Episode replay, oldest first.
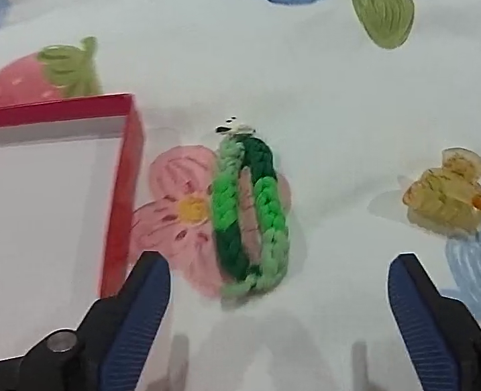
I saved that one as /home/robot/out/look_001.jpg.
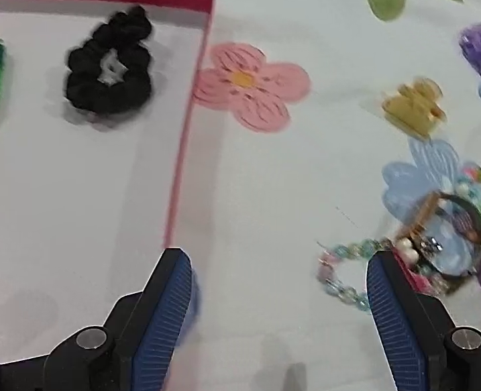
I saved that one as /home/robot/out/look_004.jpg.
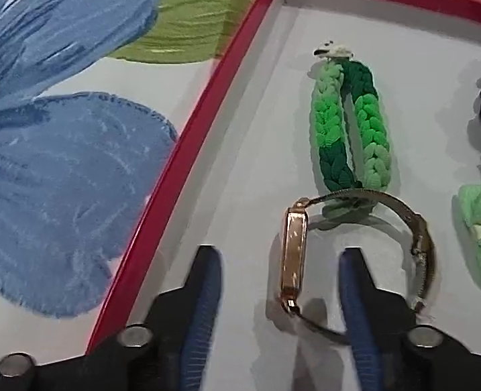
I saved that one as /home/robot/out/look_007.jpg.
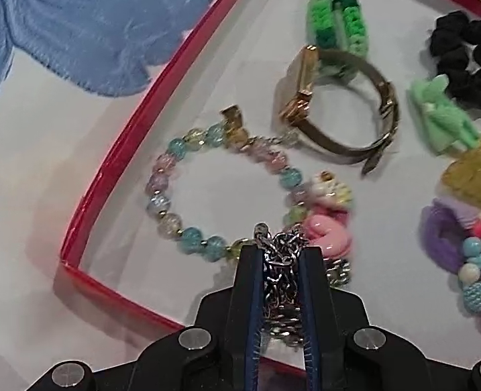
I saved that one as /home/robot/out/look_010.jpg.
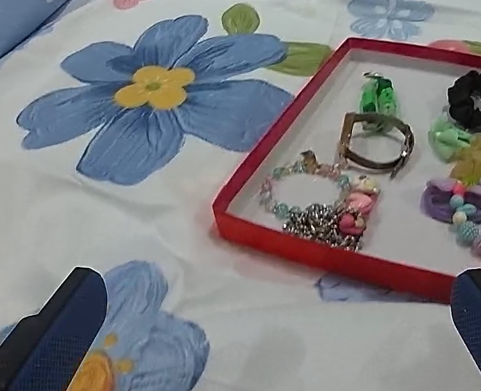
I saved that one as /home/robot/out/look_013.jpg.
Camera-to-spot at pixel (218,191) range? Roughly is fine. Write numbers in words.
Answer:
thirty centimetres
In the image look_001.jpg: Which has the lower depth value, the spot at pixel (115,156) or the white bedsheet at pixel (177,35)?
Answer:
the spot at pixel (115,156)
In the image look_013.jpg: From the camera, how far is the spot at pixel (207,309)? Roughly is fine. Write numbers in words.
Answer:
eighteen centimetres
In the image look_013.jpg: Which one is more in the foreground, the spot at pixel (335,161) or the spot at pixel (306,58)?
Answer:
the spot at pixel (335,161)
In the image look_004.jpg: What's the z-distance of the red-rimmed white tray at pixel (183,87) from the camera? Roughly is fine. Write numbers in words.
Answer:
twenty-six centimetres
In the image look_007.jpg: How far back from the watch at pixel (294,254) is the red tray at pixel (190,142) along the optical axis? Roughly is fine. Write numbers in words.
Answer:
three centimetres
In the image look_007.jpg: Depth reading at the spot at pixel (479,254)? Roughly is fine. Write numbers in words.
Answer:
fifteen centimetres
